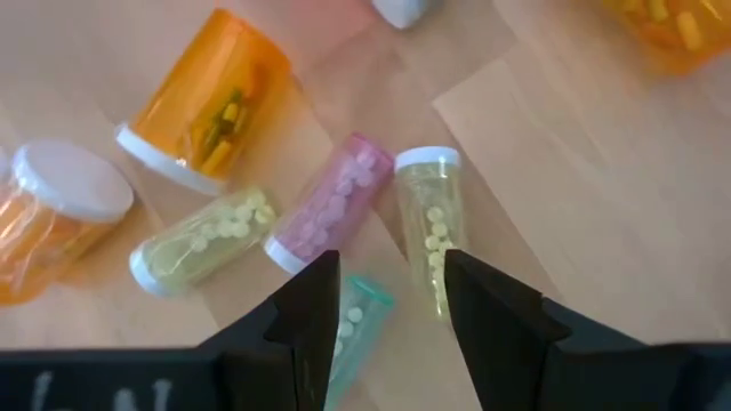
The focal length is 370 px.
Determine which of the white cap seen at (62, 172) and the small pink bottle seen at (313, 230) is closer to the gripper's fingertips and name it.
[1] the small pink bottle [2] the white cap
[1]

Which vertical image direction should the gripper follow to line up with the orange bottle seen at (186, 137)?
[1] up [2] down
[1]

In the picture, would the small pink bottle seen at (313, 230) be moved right or left to get to the orange bottle seen at (186, 137)?
[1] right [2] left
[2]

